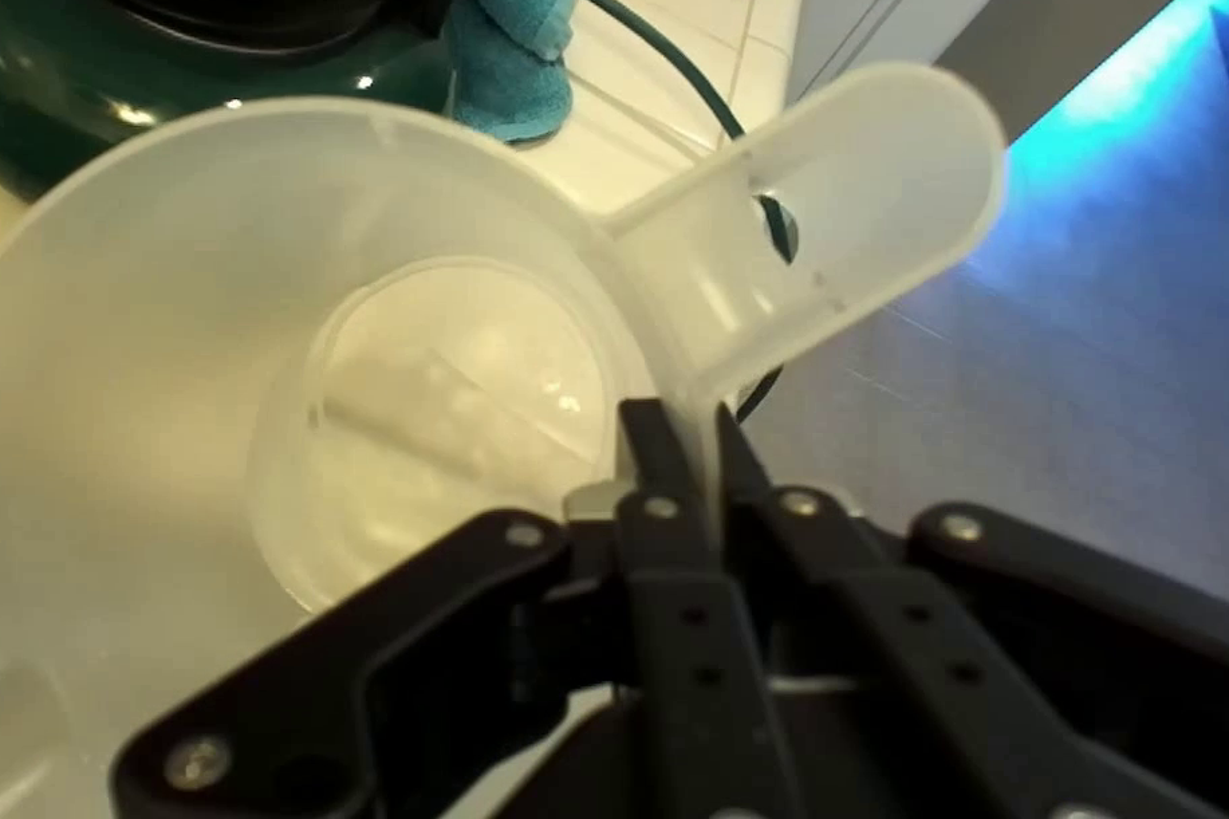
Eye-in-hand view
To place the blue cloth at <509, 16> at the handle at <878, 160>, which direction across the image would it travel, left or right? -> right
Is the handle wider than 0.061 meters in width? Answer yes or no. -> No
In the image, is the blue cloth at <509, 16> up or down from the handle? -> up
